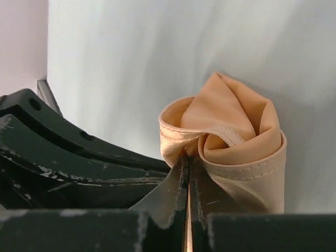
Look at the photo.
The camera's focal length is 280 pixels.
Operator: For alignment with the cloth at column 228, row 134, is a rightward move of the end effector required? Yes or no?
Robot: Yes.
